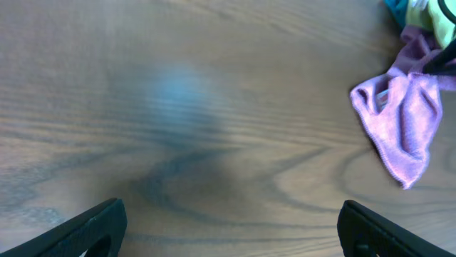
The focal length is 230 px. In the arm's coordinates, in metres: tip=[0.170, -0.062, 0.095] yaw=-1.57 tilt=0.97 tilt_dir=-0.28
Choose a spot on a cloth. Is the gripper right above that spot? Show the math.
Cloth: at (401, 123)
Spot straight below the gripper: (178, 226)
Offset right in the picture ≈ 0.316 m
Offset up in the picture ≈ 0.150 m
Picture right, in the arm's axes = (cos(yaw), sin(yaw)) = (cos(-1.57), sin(-1.57)) = (0.001, -1.000)
Picture up, in the arm's axes = (-sin(yaw), cos(yaw)) = (1.000, 0.001)
Move = offset right × picture right + offset up × picture up = 0.316 × (0.001, -1.000) + 0.150 × (1.000, 0.001) = (0.150, -0.316) m
New position = tip + move = (0.170, -0.062) + (0.150, -0.316) = (0.320, -0.378) m
Length of the move = √(0.150² + (-0.316)²) = 0.350 m
Lined up (within 0.02 m)? 0.350 ≥ 0.02, so no
